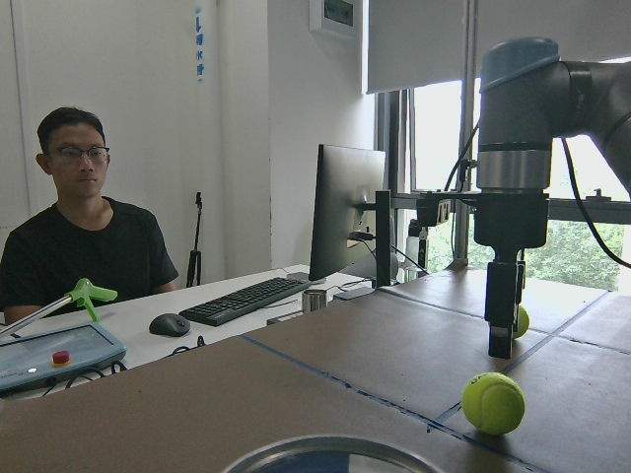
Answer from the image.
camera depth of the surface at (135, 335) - 1.10 metres
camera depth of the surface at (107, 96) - 2.45 metres
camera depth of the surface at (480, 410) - 0.50 metres
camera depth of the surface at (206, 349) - 0.76 metres
